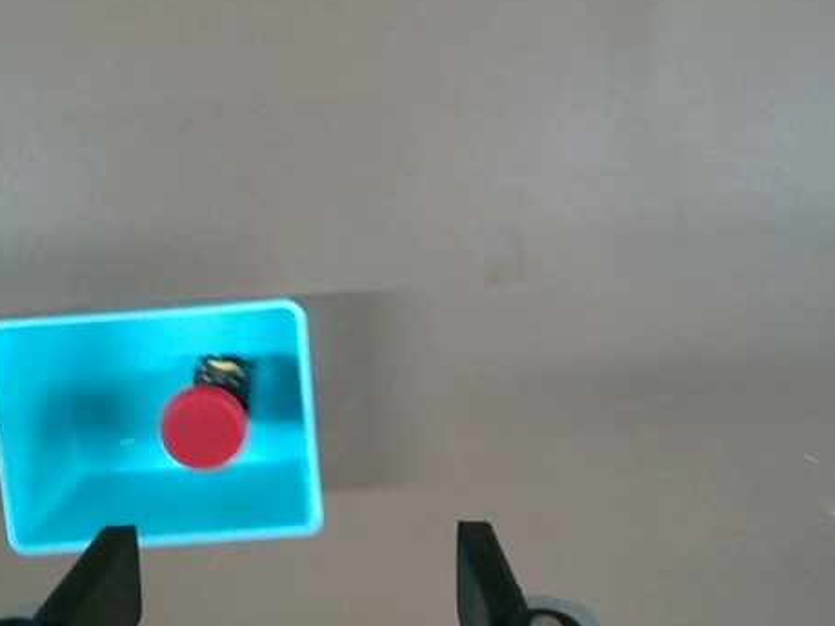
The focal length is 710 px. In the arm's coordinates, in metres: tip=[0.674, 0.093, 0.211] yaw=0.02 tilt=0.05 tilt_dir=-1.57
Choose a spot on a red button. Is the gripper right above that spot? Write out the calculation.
Red button: pixel (202, 424)
Spot straight below the gripper: (325, 347)
Offset right in the picture: about -0.051 m
Offset up in the picture: about -0.016 m
Picture right, in the arm's axes = (cos(yaw), sin(yaw)) = (cos(0.02), sin(0.02)) = (1.000, 0.020)
Picture up, in the arm's axes = (-sin(yaw), cos(yaw)) = (-0.020, 1.000)
Move = offset right * picture right + offset up * picture up = -0.051 * (1.000, 0.020) + (-0.016) * (-0.020, 1.000) = (-0.051, -0.017) m
New position = tip + move = (0.674, 0.093) + (-0.051, -0.017) = (0.623, 0.076) m
Length of the move = sqrt((-0.051)^2 + (-0.017)^2) = 0.054 m
Lined up (within 0.02 m)? 0.054 >= 0.02, so no
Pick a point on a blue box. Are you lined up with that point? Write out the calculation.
Blue box: pixel (80, 386)
Spot straight below the gripper: (325, 347)
Offset right in the picture: about -0.132 m
Offset up in the picture: about -0.018 m
Picture right, in the arm's axes = (cos(yaw), sin(yaw)) = (cos(0.02), sin(0.02)) = (1.000, 0.020)
Picture up, in the arm's axes = (-sin(yaw), cos(yaw)) = (-0.020, 1.000)
Move = offset right * picture right + offset up * picture up = -0.132 * (1.000, 0.020) + (-0.018) * (-0.020, 1.000) = (-0.132, -0.021) m
New position = tip + move = (0.674, 0.093) + (-0.132, -0.021) = (0.542, 0.072) m
Length of the move = sqrt((-0.132)^2 + (-0.021)^2) = 0.134 m
Lined up (within 0.02 m)? 0.134 >= 0.02, so no
